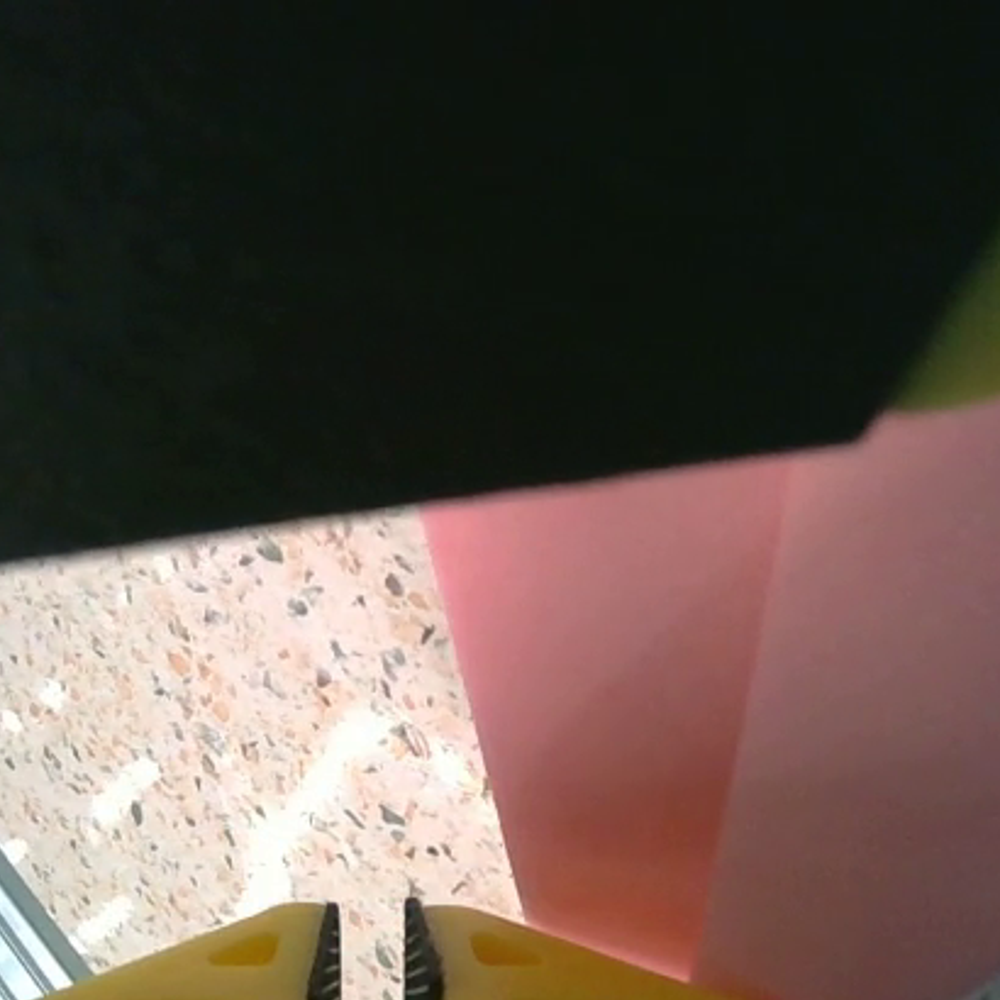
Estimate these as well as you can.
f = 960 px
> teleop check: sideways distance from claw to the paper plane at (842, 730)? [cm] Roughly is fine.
right by 4 centimeters
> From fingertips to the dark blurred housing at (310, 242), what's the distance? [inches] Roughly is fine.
3 inches
